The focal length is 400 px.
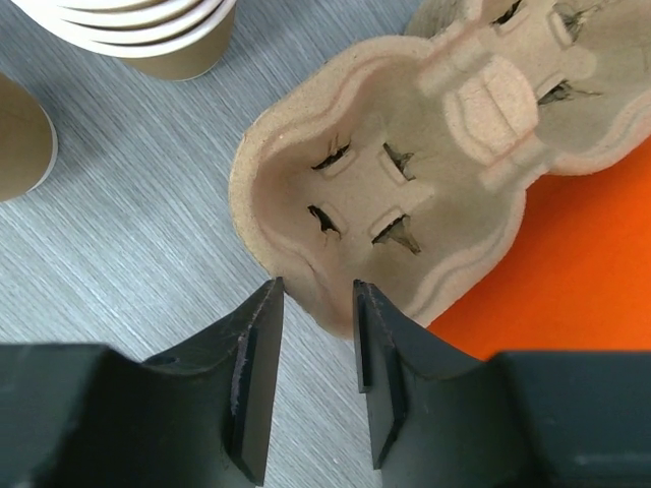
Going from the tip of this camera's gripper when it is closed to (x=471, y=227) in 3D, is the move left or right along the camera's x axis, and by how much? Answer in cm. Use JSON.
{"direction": "right", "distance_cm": 6.5}

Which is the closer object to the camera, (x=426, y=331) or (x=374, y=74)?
(x=426, y=331)

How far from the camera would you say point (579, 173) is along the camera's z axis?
16.9 centimetres

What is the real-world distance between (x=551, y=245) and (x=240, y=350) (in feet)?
0.508

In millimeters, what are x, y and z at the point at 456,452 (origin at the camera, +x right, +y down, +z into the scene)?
(17, 27, 51)

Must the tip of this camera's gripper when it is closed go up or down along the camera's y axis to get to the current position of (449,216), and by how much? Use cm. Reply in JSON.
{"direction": "up", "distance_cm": 3.1}

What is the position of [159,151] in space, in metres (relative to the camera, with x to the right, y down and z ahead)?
(-0.097, -0.053, 0.228)

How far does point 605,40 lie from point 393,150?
0.114m

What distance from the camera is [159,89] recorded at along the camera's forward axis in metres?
0.224

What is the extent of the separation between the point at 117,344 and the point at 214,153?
5.07 inches

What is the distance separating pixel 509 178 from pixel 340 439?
20.6 cm

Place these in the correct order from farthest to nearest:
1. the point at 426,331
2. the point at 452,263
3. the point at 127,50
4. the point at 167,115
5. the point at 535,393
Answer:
the point at 167,115
the point at 452,263
the point at 127,50
the point at 426,331
the point at 535,393

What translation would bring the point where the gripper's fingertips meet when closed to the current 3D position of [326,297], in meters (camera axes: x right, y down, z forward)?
(0.002, 0.004, 0.011)

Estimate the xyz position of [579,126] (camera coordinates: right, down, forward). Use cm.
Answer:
(11.6, -5.4, 18.1)

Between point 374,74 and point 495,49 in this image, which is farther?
point 495,49

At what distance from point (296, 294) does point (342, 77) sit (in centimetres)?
8.2

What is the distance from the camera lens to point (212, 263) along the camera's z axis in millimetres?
242

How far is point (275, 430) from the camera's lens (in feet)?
0.867

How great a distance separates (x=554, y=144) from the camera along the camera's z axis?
0.175 m

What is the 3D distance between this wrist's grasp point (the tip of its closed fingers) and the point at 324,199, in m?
0.058

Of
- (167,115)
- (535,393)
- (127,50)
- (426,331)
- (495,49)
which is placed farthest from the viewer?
(167,115)

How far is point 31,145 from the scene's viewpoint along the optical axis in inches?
7.15

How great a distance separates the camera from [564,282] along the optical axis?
160 mm

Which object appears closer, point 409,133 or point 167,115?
point 409,133

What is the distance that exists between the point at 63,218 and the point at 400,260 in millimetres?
189

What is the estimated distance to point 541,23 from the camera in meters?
0.192

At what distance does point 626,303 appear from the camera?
0.136m
